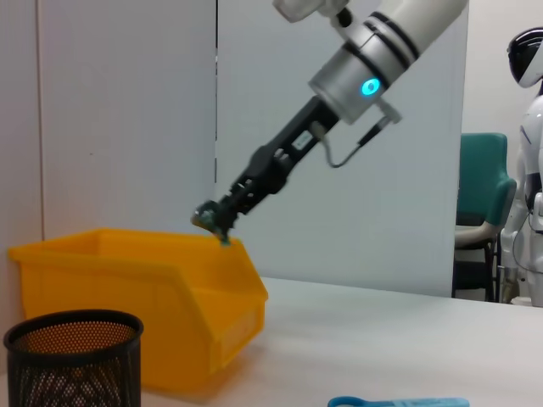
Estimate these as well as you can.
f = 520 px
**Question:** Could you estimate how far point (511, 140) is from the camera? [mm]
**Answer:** 2277 millimeters.

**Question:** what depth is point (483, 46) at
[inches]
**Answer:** 92 inches.

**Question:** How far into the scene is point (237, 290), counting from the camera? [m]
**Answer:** 0.56 meters.

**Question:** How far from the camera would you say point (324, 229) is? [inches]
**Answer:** 34 inches.

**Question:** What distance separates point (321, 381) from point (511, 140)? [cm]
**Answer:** 210 centimeters.

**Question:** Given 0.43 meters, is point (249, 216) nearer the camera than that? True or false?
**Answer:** False.

